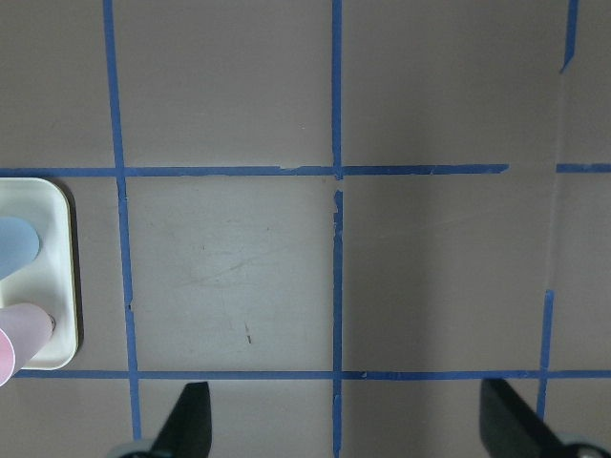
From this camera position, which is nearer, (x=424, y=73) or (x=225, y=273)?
(x=424, y=73)

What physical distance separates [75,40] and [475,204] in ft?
1.523

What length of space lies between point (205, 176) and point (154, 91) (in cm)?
10.4

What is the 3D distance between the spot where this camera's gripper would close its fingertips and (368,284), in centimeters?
34.8

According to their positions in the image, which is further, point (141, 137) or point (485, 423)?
point (141, 137)

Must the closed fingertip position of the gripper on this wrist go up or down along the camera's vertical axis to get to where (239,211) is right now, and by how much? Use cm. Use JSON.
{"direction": "up", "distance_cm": 7.9}

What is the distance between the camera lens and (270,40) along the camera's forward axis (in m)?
0.464

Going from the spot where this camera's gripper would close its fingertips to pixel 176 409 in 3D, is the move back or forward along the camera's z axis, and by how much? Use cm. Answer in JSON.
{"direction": "back", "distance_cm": 3.5}

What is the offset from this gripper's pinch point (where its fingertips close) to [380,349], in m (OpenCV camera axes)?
(0.072, 0.081, 0.355)

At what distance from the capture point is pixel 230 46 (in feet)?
1.528

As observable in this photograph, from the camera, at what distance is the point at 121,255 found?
1.647ft

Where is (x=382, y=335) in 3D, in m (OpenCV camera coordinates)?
(0.086, 0.121, 0.512)

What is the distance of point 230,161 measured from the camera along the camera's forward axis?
0.484 meters

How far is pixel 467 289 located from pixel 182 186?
13.37 inches

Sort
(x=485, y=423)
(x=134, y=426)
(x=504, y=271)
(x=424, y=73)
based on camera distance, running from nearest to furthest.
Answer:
(x=485, y=423) → (x=424, y=73) → (x=504, y=271) → (x=134, y=426)

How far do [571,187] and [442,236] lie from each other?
0.148 meters

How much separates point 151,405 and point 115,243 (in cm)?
20.0

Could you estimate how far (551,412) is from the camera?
1.719ft

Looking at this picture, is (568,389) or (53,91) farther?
(568,389)

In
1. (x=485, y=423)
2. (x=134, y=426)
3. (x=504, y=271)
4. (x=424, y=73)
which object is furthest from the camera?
(x=134, y=426)

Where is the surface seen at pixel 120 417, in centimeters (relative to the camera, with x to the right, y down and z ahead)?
(-22.6, 22.5, 53.2)

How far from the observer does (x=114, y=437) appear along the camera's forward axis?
21.13 inches

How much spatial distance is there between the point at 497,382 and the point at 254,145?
1.275ft

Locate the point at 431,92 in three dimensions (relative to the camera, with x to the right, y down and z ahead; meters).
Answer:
(0.130, -0.147, 0.470)

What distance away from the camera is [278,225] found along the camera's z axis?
0.494 meters

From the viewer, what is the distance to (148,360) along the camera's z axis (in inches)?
20.51

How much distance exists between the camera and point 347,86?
470 mm
